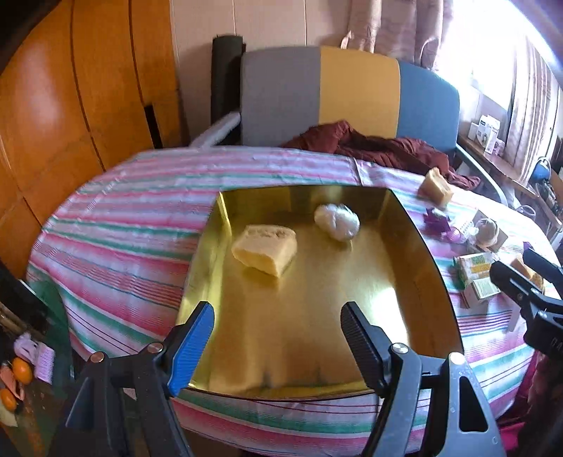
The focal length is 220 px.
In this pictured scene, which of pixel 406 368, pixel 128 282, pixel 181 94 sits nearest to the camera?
pixel 406 368

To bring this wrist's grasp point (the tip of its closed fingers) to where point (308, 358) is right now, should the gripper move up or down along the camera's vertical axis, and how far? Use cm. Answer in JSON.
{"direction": "down", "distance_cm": 8.2}

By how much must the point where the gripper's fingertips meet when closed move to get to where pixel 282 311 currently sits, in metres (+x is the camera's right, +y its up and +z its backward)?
(0.006, -0.040, -0.110)

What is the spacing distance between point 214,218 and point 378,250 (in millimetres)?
241

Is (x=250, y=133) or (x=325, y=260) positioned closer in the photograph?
(x=325, y=260)

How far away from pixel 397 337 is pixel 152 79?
1421 millimetres

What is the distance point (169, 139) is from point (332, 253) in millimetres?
1223

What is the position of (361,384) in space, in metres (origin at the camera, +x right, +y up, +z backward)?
(0.086, -0.141, -0.175)

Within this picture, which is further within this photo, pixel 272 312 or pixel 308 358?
pixel 272 312

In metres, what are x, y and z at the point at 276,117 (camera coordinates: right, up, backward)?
(0.001, 0.603, -0.893)

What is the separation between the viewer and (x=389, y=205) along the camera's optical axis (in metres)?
0.308

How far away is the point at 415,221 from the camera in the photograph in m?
0.333

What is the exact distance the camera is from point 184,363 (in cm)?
7.2

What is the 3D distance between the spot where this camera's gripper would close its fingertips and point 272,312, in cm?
11.7

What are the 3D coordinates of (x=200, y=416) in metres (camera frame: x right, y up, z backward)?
(-0.077, -0.174, -0.160)

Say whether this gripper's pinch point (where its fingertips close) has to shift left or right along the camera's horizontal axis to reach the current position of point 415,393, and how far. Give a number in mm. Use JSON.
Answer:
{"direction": "right", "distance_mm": 44}

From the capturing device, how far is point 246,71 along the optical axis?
2.565 feet

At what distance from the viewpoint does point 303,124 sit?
34.92 inches

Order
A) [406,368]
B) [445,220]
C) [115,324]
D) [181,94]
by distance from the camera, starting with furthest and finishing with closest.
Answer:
1. [181,94]
2. [445,220]
3. [115,324]
4. [406,368]

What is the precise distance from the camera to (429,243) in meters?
0.298

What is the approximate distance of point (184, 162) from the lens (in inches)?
20.41

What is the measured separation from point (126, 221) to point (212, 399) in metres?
0.377

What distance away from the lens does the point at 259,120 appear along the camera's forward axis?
913 mm

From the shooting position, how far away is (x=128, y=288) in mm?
263

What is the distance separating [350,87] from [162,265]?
0.994 m

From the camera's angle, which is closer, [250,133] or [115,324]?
[115,324]

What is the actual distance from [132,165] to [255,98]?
0.643 meters
